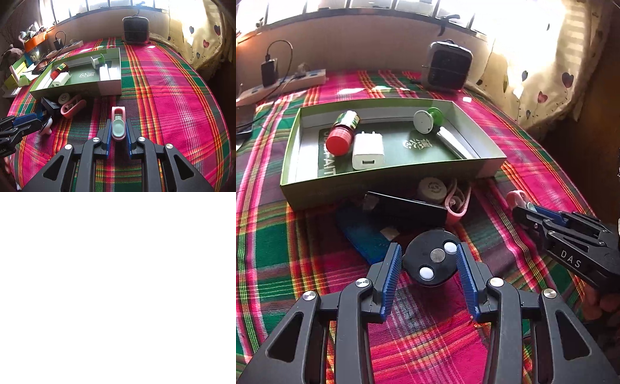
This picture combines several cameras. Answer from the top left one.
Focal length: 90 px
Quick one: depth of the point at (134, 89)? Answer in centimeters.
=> Looks like 17.0 cm.
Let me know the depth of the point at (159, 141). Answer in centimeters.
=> Its depth is about 10.5 cm.
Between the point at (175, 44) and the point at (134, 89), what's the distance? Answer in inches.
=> I'd say 21.2 in.
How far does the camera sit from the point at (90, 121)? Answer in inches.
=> The depth is 5.4 in.
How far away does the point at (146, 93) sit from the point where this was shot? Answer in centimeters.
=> Maybe 16.0 cm.
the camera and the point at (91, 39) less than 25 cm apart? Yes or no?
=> no
